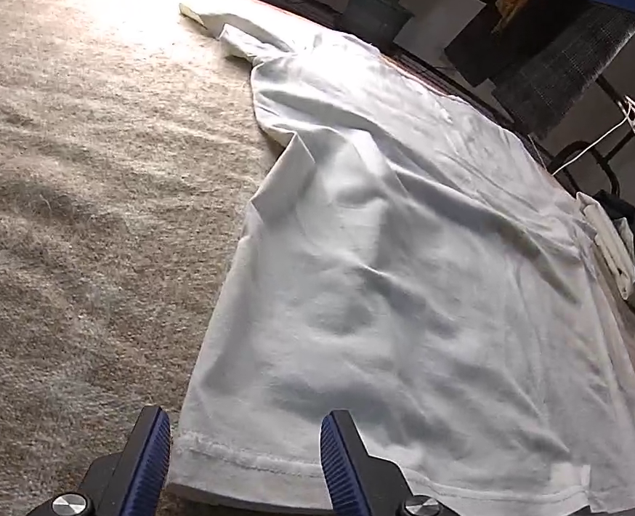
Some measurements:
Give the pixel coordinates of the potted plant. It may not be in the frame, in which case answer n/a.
n/a
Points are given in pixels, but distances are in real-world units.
Please compute the straight-line distance between pixel x=223, y=195 and pixel x=604, y=454.
Roughly 0.292 m.
